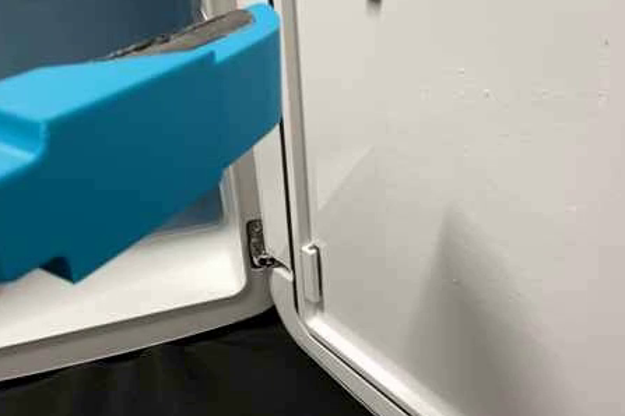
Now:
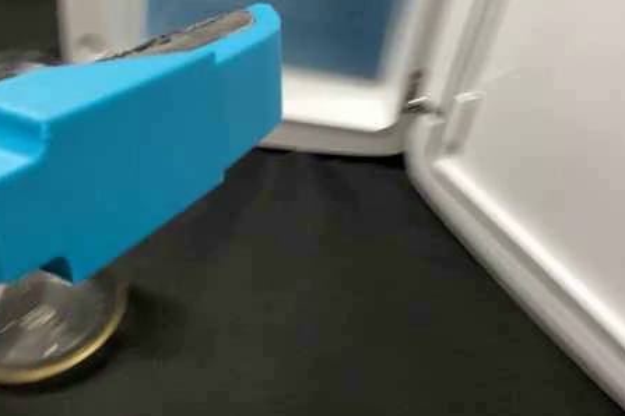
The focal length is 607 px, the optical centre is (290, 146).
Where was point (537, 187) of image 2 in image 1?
[418, 346]
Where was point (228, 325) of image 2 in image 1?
out of view
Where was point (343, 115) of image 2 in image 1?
[193, 285]
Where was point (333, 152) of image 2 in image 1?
[196, 332]
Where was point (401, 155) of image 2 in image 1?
[274, 309]
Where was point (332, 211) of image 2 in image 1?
out of view
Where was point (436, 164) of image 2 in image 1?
[309, 322]
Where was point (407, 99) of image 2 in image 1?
[254, 255]
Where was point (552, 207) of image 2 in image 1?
[442, 369]
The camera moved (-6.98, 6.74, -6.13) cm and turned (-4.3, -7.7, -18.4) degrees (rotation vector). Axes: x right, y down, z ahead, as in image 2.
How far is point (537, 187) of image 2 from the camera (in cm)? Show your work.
In image 1: (418, 346)
Lens distortion: small
Without the rotation = (418, 346) rotated by (4.3, 7.7, 18.4) degrees = (436, 346)
Parallax in y = 346 - 187 = 159 px
Pixels from centre = 346 - 146 = 200 px
Depth = (focal length * move down - pixels from centre * move ahead) / parallax = (607 * 6.74 - 200 * (-6.13)) / 159 = (4091.18 - (-1226)) / 159 = 5317.18 / 159 = 33.4 cm
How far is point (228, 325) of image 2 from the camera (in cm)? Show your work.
In image 1: out of view, so can't triangulate
Estimated depth: about 31.7 cm
